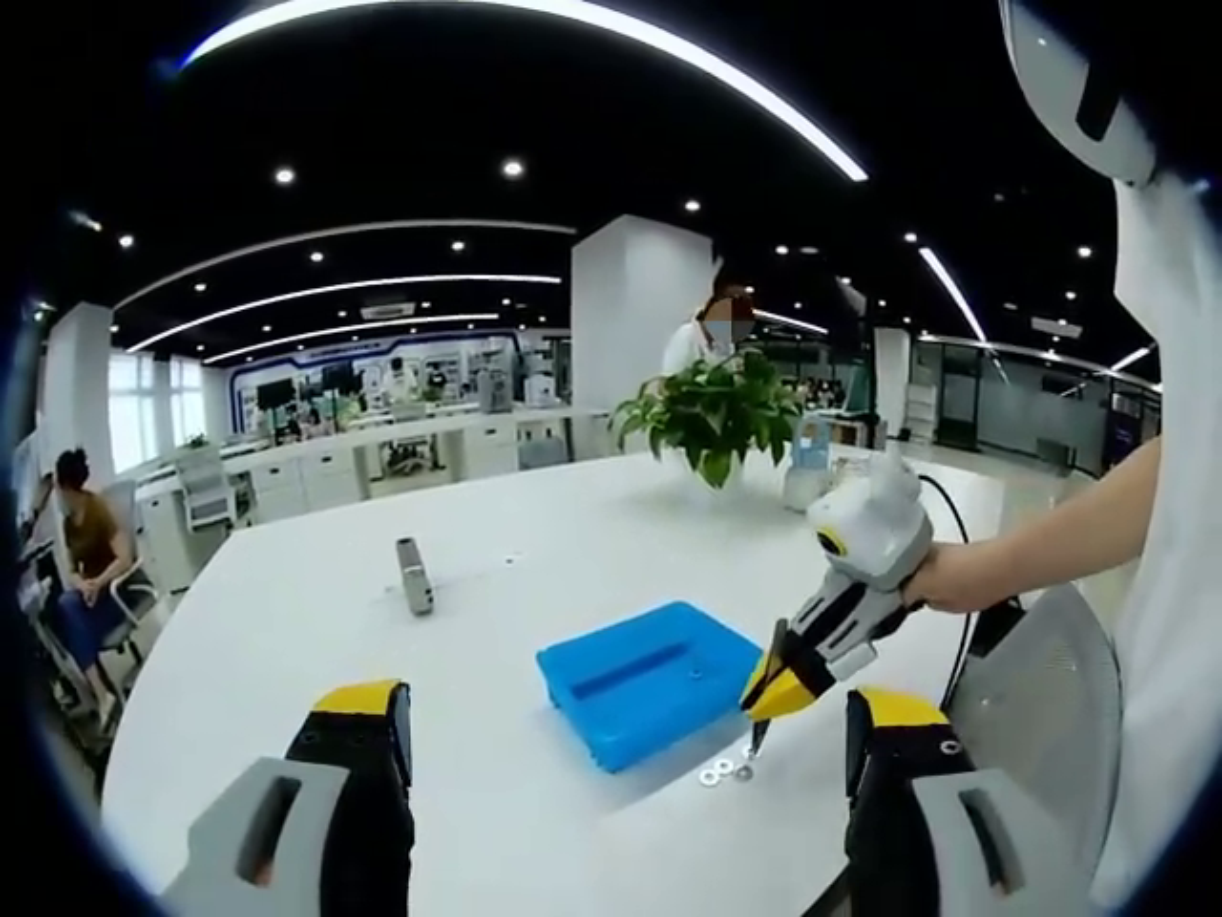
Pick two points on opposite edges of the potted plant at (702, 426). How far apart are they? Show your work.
True size ≈ 30.6 cm
Endpoints: (652, 449), (786, 388)
Apparent size = sqrt((786 - 652)^2 + (449 - 388)^2) = 147 px
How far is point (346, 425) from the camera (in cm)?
401.3
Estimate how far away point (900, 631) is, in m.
0.393
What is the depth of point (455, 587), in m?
0.525
